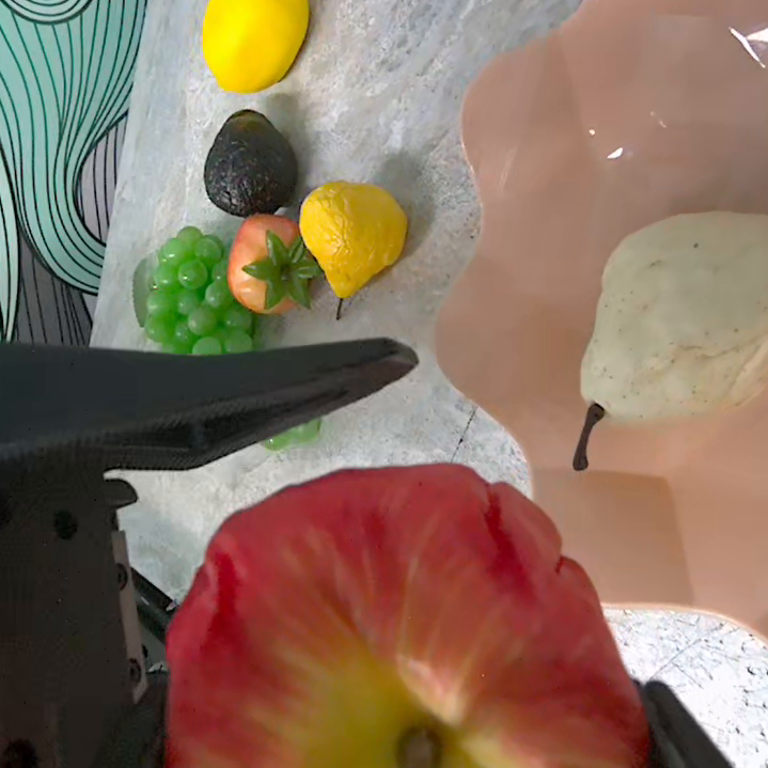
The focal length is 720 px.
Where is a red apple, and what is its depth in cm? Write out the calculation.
Location: (408, 722)
Edge pixels: (169, 712), (642, 712)
Size in the image = 642 - 169 = 473 px
True size: about 5.2 cm
Distance = focal length * true size / size in the image = 720 * 5.2 / 473 = 7.9 cm
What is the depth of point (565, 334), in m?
0.299
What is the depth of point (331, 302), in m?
0.445
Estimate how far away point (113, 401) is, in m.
0.122
